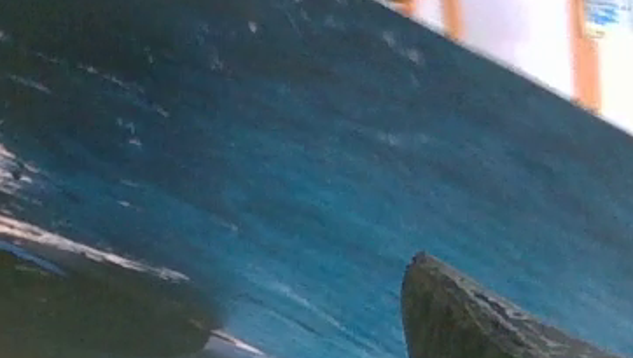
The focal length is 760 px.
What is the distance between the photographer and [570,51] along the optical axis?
0.729 metres

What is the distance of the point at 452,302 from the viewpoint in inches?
4.71

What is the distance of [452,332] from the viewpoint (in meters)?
0.119

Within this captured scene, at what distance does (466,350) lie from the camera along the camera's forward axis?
11.3 centimetres

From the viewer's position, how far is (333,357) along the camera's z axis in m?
0.274

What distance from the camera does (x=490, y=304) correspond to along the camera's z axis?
116 mm
